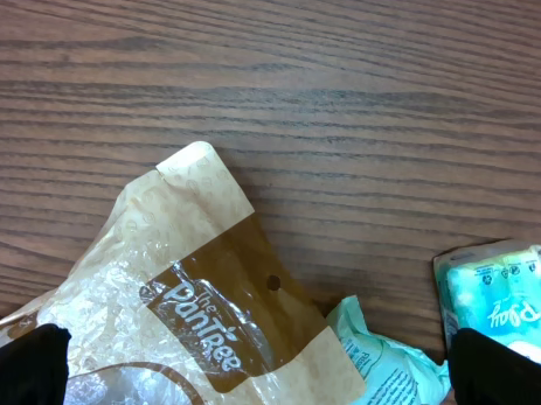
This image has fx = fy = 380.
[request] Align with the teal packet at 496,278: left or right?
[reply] right
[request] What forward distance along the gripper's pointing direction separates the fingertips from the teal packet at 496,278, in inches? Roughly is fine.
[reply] 3
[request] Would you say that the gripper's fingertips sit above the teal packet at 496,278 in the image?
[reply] no
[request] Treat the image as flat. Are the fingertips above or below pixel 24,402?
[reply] above
